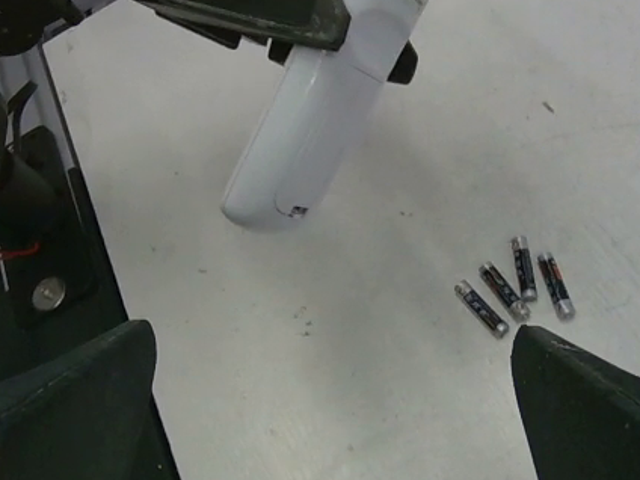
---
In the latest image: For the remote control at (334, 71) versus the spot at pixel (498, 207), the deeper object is the spot at pixel (498, 207).
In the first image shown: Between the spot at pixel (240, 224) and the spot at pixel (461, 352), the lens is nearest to the spot at pixel (240, 224).
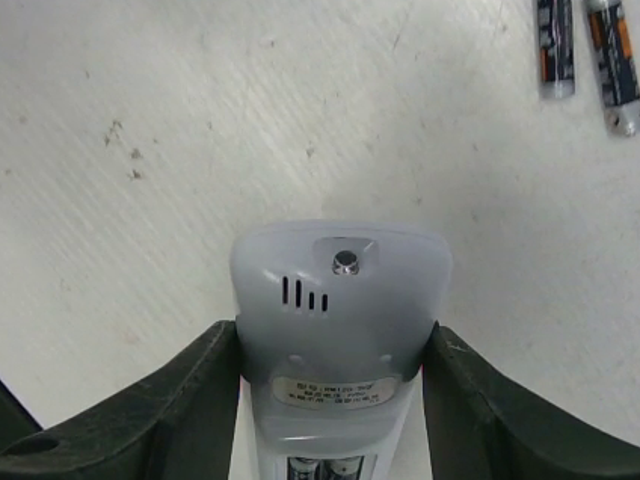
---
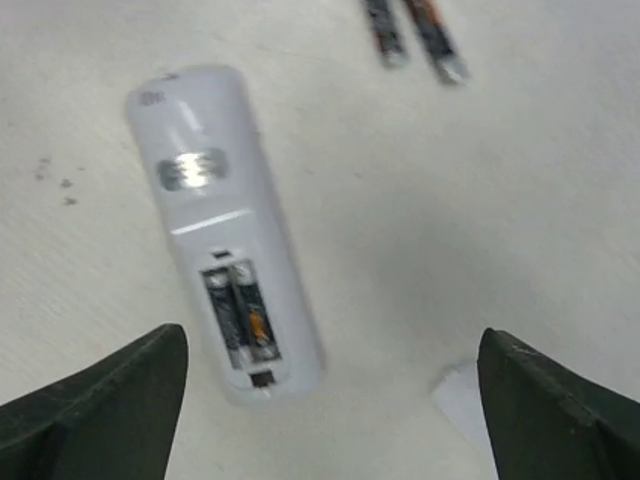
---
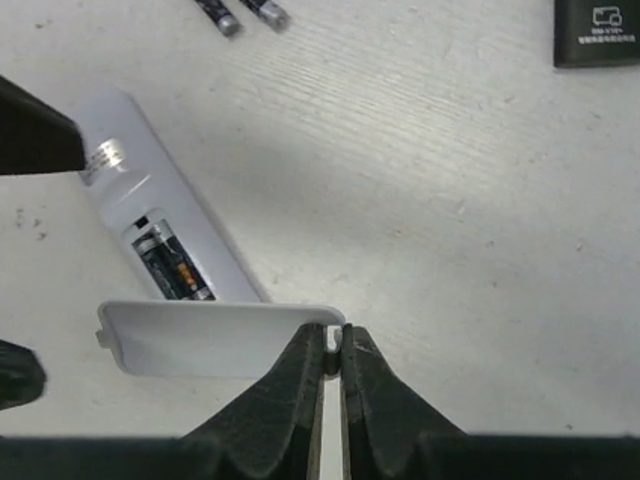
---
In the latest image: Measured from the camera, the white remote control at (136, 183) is 27.9 cm away.
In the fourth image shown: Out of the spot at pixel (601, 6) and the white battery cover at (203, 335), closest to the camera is the white battery cover at (203, 335).
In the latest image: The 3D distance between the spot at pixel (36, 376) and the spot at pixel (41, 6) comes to 26.2 cm.
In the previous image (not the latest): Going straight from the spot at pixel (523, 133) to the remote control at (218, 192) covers 12.4 cm.
